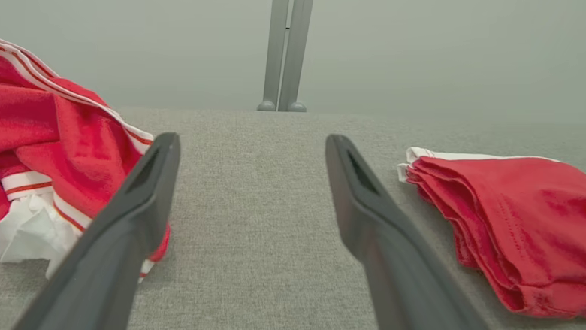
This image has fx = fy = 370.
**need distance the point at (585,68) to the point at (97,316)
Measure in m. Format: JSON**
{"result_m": 1.113}

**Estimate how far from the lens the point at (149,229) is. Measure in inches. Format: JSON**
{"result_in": 3.1}

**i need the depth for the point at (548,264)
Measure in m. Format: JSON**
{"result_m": 0.249}

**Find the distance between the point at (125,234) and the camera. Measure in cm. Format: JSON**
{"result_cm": 7.1}

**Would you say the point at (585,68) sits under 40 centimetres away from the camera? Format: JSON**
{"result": false}

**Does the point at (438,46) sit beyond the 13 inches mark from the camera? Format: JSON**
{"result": true}

